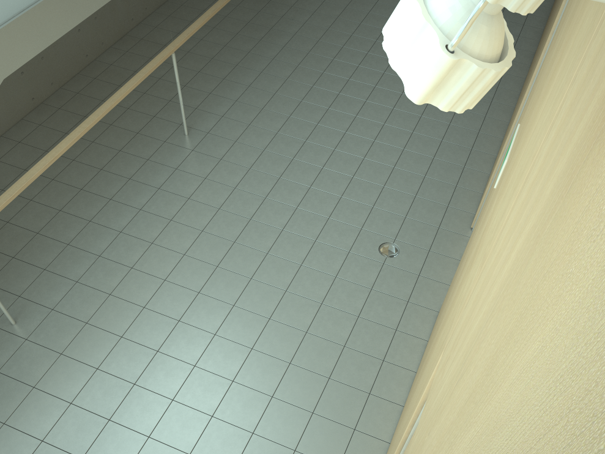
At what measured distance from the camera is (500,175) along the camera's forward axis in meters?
2.56

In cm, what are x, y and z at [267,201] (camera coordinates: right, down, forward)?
(-33, -22, 518)

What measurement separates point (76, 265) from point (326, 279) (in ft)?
6.98

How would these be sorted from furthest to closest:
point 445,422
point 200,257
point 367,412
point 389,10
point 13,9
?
point 389,10, point 200,257, point 13,9, point 367,412, point 445,422

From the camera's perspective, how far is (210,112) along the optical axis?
244 inches

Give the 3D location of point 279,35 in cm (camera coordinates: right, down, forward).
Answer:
(-29, -228, 744)

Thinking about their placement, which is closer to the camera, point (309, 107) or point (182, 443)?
point (182, 443)

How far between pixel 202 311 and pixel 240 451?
1274mm

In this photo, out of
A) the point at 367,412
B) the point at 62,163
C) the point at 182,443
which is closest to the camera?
the point at 182,443

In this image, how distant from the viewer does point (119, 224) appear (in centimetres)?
488

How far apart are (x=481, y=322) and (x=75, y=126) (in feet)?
19.1

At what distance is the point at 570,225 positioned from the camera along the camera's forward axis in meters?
0.47

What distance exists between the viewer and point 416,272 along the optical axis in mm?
4582

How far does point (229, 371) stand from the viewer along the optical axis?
377 cm

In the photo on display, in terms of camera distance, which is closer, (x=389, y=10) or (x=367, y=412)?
(x=367, y=412)

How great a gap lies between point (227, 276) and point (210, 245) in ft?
1.33

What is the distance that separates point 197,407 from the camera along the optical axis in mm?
3538

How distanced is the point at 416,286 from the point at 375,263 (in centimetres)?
42

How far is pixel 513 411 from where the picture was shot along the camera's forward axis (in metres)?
0.37

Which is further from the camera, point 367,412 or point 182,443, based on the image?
point 367,412

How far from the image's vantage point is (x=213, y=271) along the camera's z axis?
4503 mm

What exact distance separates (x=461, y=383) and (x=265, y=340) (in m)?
3.34

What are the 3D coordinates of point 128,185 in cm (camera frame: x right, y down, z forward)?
(-166, -37, 527)
